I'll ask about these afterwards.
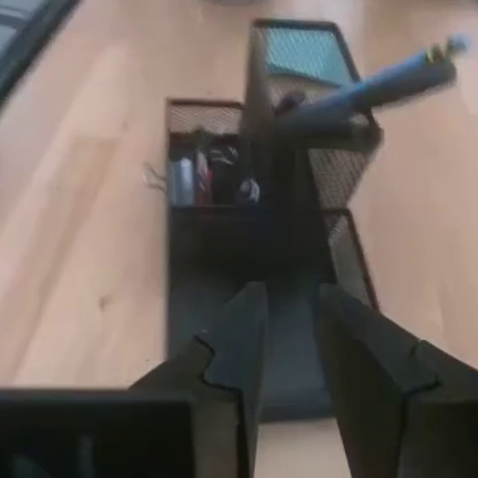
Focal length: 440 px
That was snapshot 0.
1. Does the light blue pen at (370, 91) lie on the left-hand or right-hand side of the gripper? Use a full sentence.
The side of the gripper that the light blue pen at (370, 91) is on is the right.
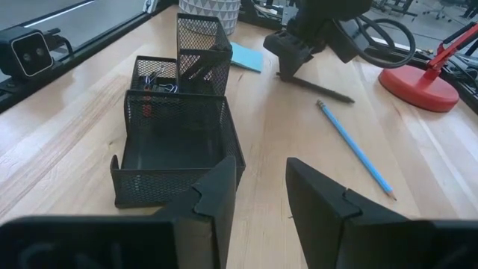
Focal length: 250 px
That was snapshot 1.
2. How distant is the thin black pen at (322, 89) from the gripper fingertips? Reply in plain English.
Straight-line range from the fingertips to the thin black pen at (322, 89): 14.3 in.
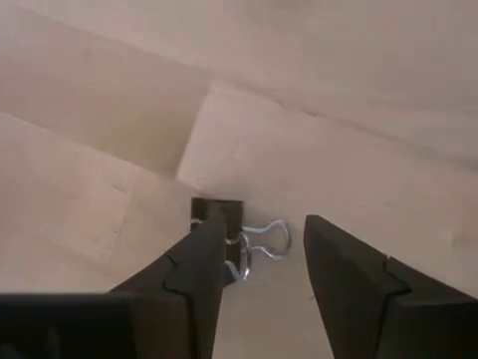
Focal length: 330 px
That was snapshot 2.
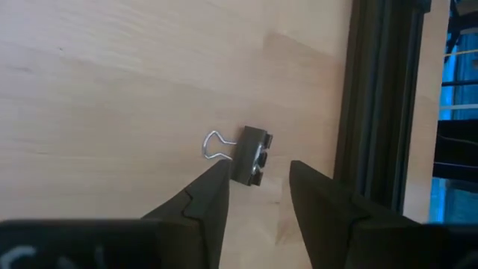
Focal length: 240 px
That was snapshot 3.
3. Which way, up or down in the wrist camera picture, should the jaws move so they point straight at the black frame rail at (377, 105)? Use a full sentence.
In my own camera frame, to point at the black frame rail at (377, 105) I have to go up.
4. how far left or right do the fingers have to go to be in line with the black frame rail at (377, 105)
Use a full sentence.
To line the gripper up with the black frame rail at (377, 105), it needs to move 3.9 in right.
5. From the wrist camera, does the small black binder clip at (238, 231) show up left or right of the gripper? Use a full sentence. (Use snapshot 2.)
Horizontally, the small black binder clip at (238, 231) is offset from the gripper to the left.
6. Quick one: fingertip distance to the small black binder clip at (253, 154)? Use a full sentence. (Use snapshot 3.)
Measured from the fingertips, the small black binder clip at (253, 154) is 1.2 in away.
